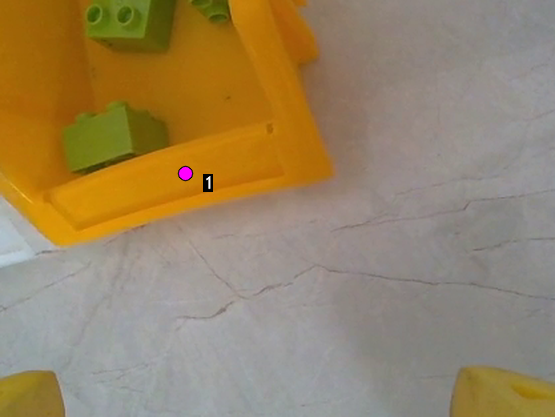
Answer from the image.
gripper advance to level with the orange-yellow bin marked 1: 4 in
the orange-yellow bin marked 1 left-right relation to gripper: left
